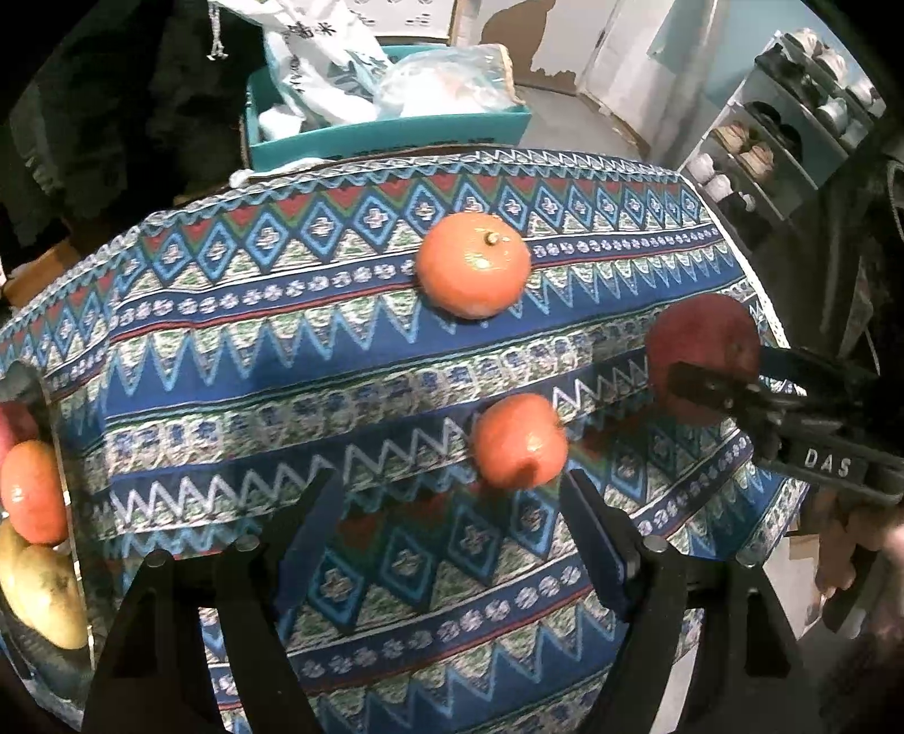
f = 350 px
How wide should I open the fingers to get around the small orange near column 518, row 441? 1.7 inches
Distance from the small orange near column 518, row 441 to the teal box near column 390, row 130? 13.5 inches
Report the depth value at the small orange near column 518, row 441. 5.8 inches
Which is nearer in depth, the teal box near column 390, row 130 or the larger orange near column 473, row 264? the larger orange
